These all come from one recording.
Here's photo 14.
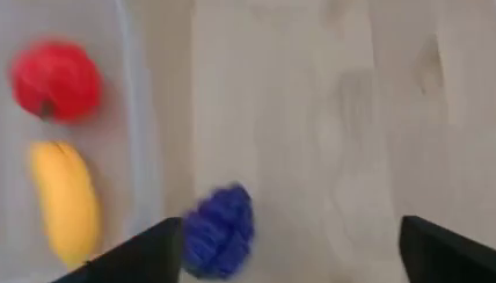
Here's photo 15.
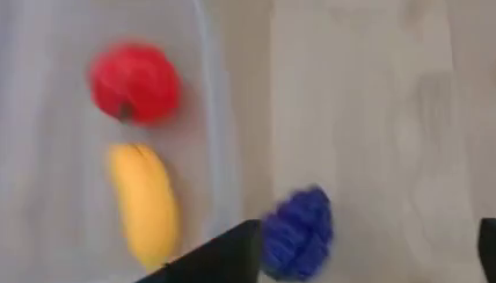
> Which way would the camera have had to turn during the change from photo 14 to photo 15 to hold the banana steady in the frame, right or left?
right
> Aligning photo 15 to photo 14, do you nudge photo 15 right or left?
left
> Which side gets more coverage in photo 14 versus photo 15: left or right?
right
